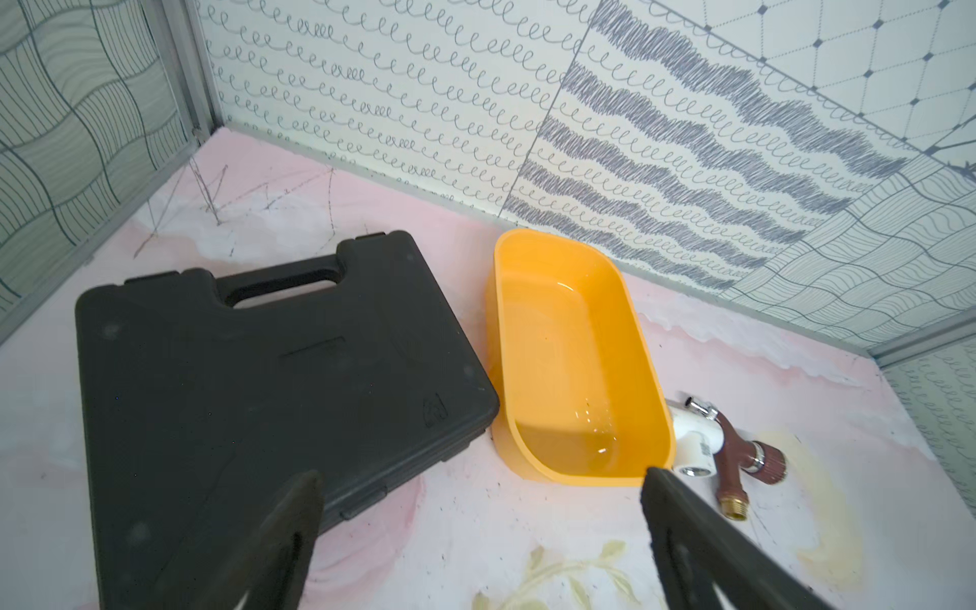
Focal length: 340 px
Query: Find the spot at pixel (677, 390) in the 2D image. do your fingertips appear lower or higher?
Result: lower
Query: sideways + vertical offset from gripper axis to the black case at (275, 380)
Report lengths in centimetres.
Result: left 13.3cm / down 5.7cm
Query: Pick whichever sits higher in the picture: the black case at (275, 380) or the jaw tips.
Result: the black case at (275, 380)
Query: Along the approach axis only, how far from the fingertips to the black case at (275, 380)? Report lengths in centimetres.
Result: ~11.2cm
